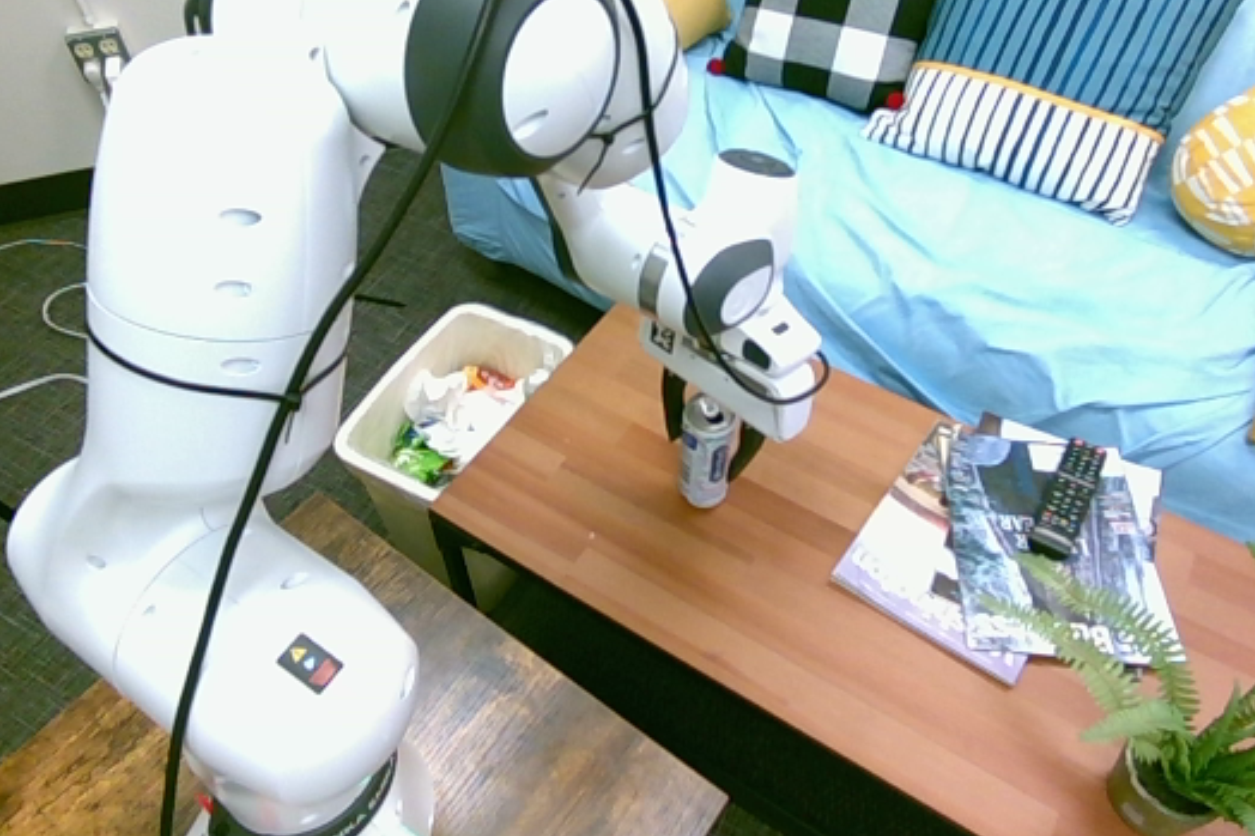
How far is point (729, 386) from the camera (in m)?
0.919
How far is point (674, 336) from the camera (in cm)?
95.6
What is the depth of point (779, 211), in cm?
80.0
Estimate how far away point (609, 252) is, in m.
0.784
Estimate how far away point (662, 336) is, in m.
0.970
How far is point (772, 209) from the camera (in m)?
0.793
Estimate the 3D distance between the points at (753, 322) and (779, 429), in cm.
10.6
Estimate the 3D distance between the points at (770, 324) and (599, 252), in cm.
18.0
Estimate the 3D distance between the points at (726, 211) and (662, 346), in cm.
23.5
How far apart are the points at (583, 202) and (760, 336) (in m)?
0.210
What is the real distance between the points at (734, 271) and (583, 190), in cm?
13.5
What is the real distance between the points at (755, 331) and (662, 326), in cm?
13.6
